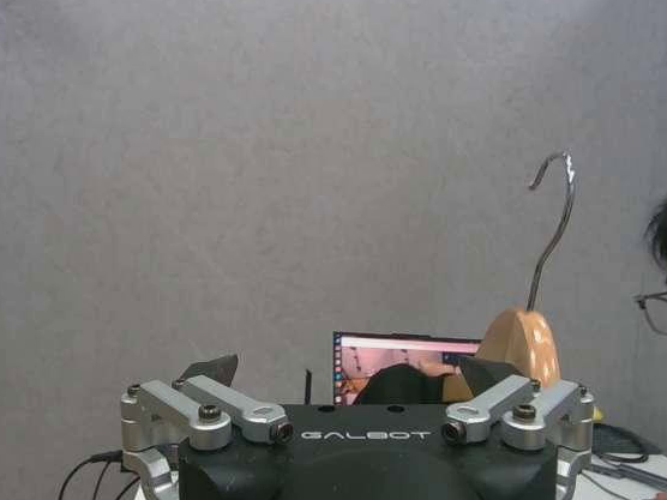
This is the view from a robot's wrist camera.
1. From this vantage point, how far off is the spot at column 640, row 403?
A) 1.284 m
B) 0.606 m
A
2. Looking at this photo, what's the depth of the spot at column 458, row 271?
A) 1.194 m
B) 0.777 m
A
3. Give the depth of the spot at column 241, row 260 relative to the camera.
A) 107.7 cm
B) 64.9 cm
A
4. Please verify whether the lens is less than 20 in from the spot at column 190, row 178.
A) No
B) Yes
A
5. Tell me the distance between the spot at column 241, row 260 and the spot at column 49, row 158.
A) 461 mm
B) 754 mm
A
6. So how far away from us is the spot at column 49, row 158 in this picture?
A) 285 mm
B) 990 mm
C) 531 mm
B
